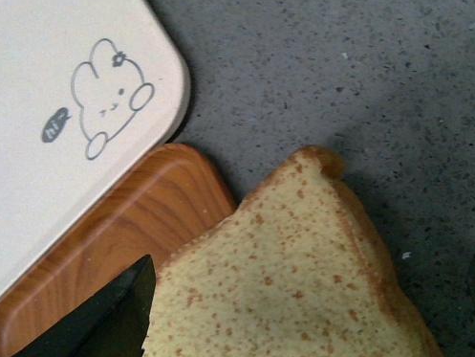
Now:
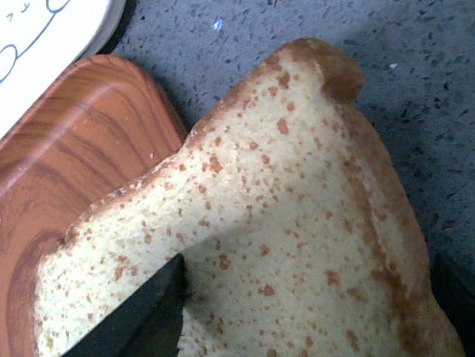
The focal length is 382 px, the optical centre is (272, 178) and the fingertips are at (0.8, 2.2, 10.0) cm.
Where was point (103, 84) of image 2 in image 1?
[171, 161]
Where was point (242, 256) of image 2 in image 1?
[280, 275]
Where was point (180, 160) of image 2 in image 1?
[235, 218]
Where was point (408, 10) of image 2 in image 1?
[375, 114]
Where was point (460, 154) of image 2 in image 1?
[411, 208]
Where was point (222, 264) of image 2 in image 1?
[266, 282]
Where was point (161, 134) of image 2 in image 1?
[212, 195]
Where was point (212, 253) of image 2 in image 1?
[259, 276]
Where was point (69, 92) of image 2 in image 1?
[147, 167]
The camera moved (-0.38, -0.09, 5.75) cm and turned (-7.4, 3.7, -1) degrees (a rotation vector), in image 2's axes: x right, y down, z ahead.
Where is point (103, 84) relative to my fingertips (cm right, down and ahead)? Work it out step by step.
Same point in image 1: (171, 161)
Lens distortion: small
Corrected for the turn = (171, 161) rotated by (7.4, -3.7, 1) degrees = (143, 108)
Disparity in x = 143 − 103 = 40 px
Pixels from centre = 143 − 272 = -129 px
Depth = (focal length × move right − pixels from centre × move ahead) / disparity = (382 × (-0.38) − (-129) × 5.75) / 40 = (-145.16 − (-741.75)) / 40 = 596.59 / 40 = 14.9 cm
Right of the camera = (x − centre x) × depth / focal length = (103 − 272) × 14.9 / 382 = -6.6 cm
Down from the camera = (y − centre y) × depth / focal length = (84 − 178) × 14.9 / 382 = -3.7 cm
Offset = (right, down, depth) − fingertips = (-6.6, -3.7, 14.9) − (0.8, 2.2, 10.0) = (-7.4, -5.9, 4.9) cm
Would closing now pinch that exact spot? no
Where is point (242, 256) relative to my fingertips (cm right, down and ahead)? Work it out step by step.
Same point in image 1: (280, 275)
Lens distortion: small
Corrected for the turn = (280, 275) rotated by (7.4, -3.7, 1) degrees = (254, 224)
Disparity in y = 224 − 256 = -32 px
Pixels from centre = 224 − 178 = 46 px
Depth = (focal length × move down − pixels from centre × move ahead) / disparity = (382 × (-0.09) − 46 × 5.75) / (-32) = (-34.38 − 264.5) / (-32) = -298.88 / (-32) = 9.3 cm
Right of the camera = (x − centre x) × depth / focal length = (242 − 272) × 9.3 / 382 = -0.7 cm
Down from the camera = (y − centre y) × depth / focal length = (256 − 178) × 9.3 / 382 = 1.9 cm
Offset = (right, down, depth) − fingertips = (-0.7, 1.9, 9.3) − (0.8, 2.2, 10.0) = (-1.5, -0.3, -0.7) cm
Would closing now pinch that exact spot? yes
